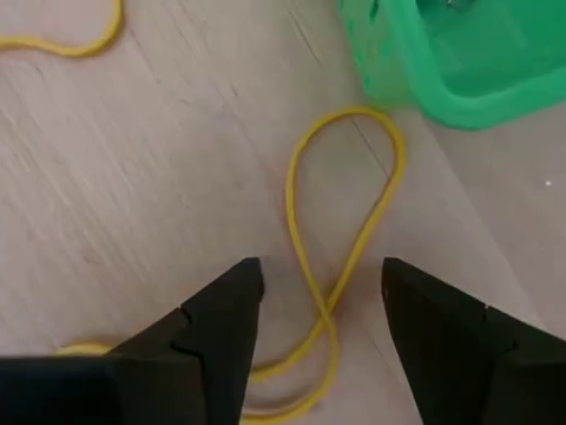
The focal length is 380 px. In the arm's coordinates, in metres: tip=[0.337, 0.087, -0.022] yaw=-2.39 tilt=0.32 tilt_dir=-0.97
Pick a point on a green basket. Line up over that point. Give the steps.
Green basket: pixel (480, 59)
Spot straight below the gripper: (325, 274)
Offset right in the image ~ 0.040 m
Offset up in the image ~ 0.058 m
Image right, in the arm's axes = (cos(yaw), sin(yaw)) = (cos(-2.39), sin(-2.39)) = (-0.731, -0.683)
Image up, in the arm's axes = (-sin(yaw), cos(yaw)) = (0.683, -0.731)
Move = offset right * image right + offset up * image up = 0.040 * (-0.731, -0.683) + 0.058 * (0.683, -0.731) = (0.010, -0.070) m
New position = tip + move = (0.337, 0.087) + (0.010, -0.070) = (0.347, 0.017) m
Length of the move = sqrt(0.010**2 + (-0.070)**2) = 0.071 m
Lined up already (within 0.02 m)? 0.071 >= 0.02, so no
